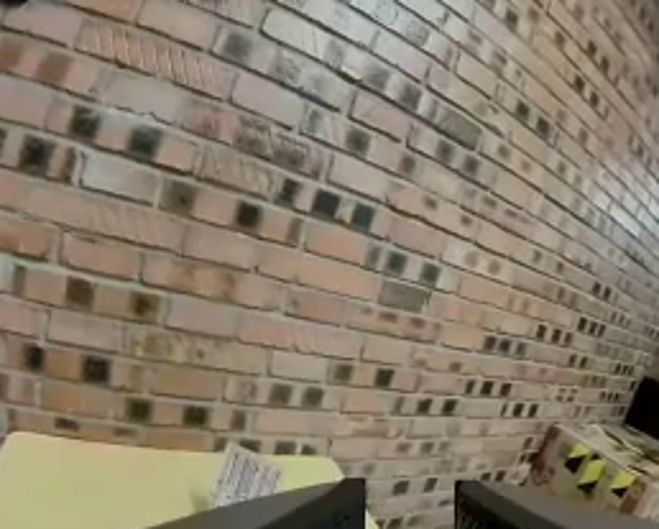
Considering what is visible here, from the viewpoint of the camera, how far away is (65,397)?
22.66 inches

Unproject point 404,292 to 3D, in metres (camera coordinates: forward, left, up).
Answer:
(0.768, -0.152, -0.056)

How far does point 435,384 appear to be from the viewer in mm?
844

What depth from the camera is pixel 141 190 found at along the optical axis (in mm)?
573

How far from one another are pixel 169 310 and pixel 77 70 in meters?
0.39

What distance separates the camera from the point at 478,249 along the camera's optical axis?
81.3 centimetres

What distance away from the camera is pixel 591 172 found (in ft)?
2.98

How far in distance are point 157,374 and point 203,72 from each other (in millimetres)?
484

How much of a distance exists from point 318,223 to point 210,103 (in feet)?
0.85

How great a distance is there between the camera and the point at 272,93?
0.61 metres

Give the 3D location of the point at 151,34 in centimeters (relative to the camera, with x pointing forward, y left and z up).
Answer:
(53.2, 27.3, 34.3)

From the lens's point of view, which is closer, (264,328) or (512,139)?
(264,328)

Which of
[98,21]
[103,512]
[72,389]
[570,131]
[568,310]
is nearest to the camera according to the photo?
[103,512]

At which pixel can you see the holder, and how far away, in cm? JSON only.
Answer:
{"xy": [243, 479], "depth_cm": 48.4}

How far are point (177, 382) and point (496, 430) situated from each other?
2.784 feet

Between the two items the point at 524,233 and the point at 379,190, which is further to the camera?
the point at 524,233

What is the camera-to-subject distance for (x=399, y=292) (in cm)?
76.2

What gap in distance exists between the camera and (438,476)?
0.91 m
